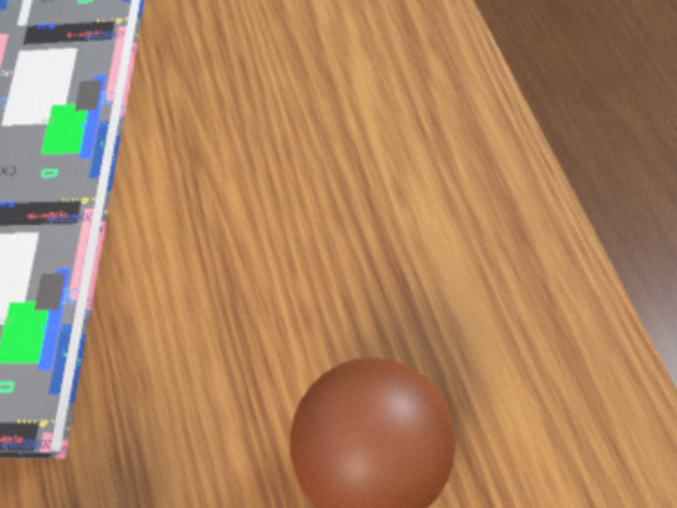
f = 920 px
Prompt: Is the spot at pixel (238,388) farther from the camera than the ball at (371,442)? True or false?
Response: true

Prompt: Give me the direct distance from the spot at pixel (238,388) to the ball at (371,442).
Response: Approximately 67 mm.

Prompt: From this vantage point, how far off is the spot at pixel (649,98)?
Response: Maybe 951 mm.

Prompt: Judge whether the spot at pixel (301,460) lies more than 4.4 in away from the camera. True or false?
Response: true

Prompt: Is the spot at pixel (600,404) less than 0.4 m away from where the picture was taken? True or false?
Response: true

